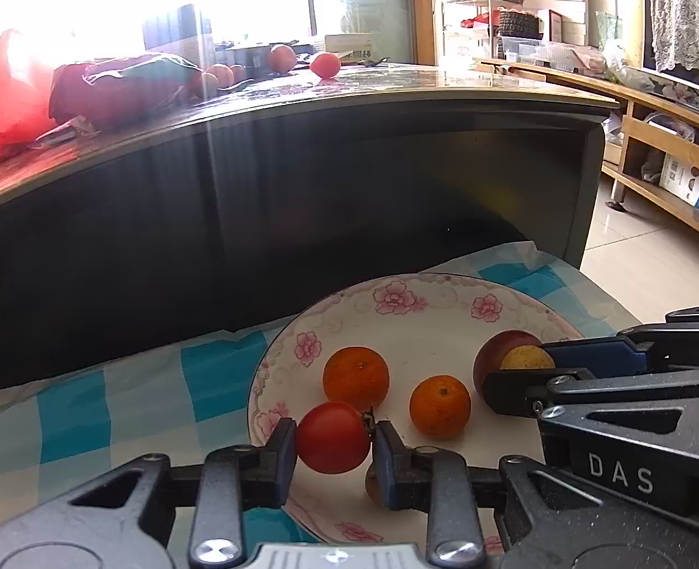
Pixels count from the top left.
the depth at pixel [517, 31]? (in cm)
142.1 cm.

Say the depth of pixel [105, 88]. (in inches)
8.4 in.

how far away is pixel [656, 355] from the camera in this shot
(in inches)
4.8 in.

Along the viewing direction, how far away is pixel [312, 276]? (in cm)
27.1 cm.

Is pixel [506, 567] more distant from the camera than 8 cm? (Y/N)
N.

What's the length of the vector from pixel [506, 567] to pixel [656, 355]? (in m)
0.118 m.

